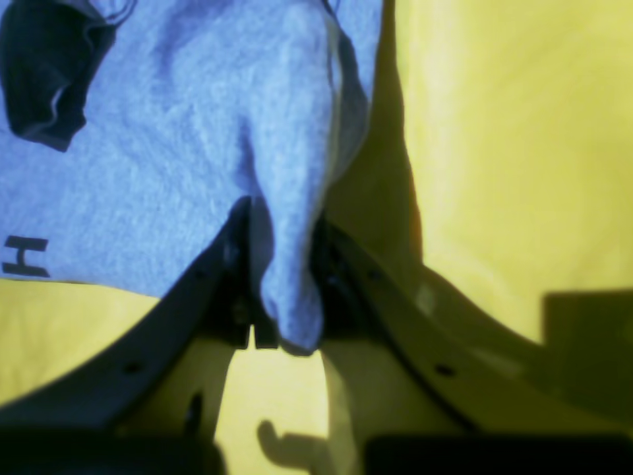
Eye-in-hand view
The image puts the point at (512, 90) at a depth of 13.3 centimetres.
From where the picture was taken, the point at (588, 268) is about 12.2 centimetres away.
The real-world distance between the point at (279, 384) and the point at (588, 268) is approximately 11.6 centimetres.
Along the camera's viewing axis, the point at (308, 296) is 9.3 centimetres out.
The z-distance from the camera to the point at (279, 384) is 14.8 centimetres.
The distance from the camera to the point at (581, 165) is 12.5 centimetres.
